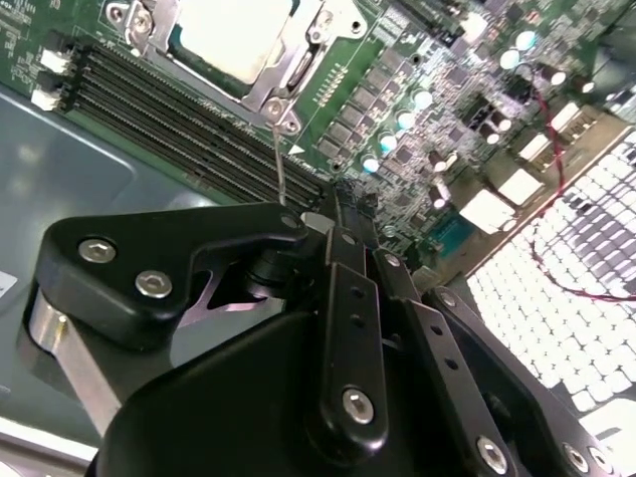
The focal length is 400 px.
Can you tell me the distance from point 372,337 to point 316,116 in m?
0.149

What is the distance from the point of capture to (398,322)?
9.7 cm

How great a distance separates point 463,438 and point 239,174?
0.183 metres

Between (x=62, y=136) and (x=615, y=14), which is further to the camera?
(x=62, y=136)

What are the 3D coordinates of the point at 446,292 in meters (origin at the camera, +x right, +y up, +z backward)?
(0.039, -0.017, -0.123)

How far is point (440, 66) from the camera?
18.8 cm

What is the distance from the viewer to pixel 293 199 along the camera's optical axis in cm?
22.6

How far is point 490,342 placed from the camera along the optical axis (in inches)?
4.05

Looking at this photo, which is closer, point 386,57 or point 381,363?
point 381,363

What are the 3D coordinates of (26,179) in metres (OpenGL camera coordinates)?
(-0.125, 0.025, -0.168)

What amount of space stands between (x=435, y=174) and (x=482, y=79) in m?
0.052

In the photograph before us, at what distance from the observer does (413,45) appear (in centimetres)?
18.3

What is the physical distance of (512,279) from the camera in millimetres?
184

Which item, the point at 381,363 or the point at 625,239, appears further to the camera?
the point at 625,239

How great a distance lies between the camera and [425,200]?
227 mm

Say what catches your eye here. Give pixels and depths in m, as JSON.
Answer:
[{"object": "closed cpu cover", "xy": [292, 63], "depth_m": 0.183}]

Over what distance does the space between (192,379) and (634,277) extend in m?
0.149

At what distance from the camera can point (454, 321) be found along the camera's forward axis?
108 mm
